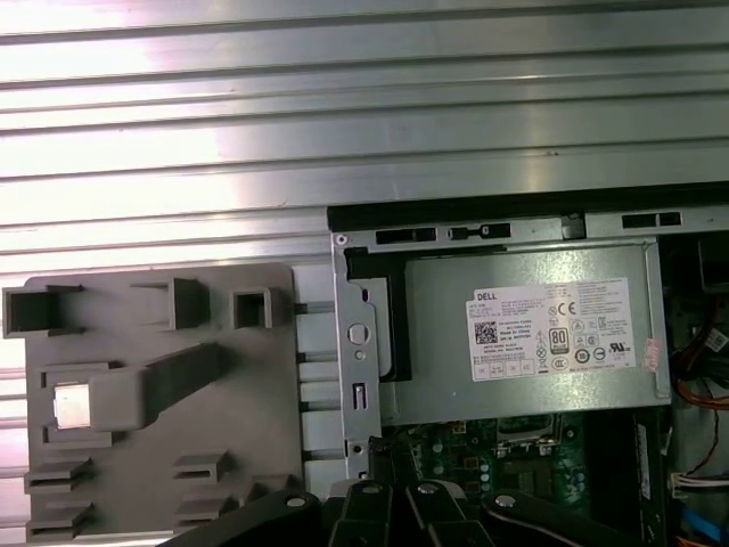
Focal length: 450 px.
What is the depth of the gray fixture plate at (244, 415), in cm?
36.4
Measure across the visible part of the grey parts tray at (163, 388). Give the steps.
Real size ≈ 21.7 cm
Edge pixels: (29, 409), (297, 393)
Size in pixels = sqrt((297 - 29)^2 + (409 - 393)^2) = 268 px
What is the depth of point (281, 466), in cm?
35.9
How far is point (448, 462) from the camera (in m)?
0.346
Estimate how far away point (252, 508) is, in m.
0.099
